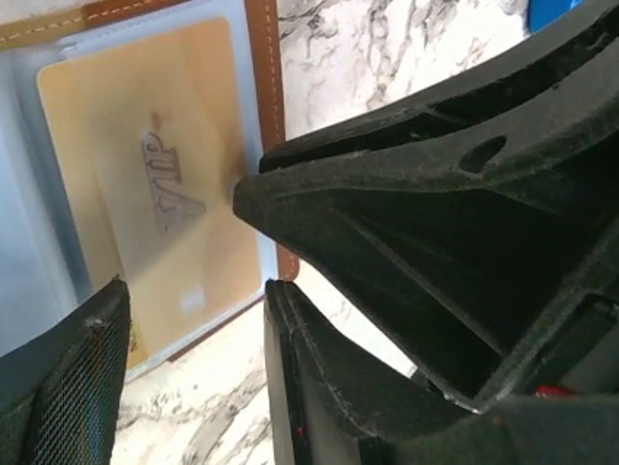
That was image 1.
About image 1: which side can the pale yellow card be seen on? left
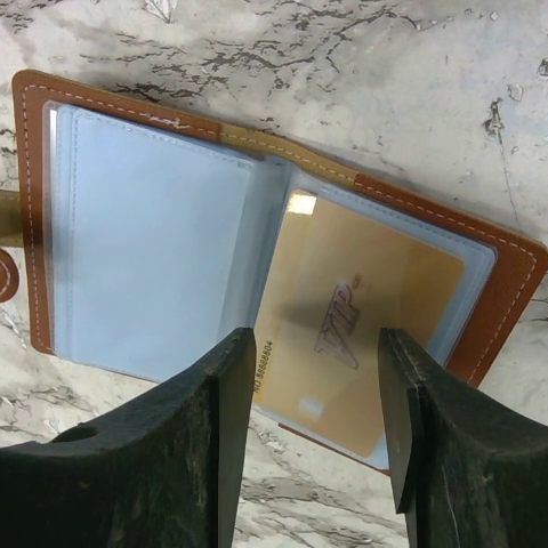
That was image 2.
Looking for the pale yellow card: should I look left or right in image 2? right
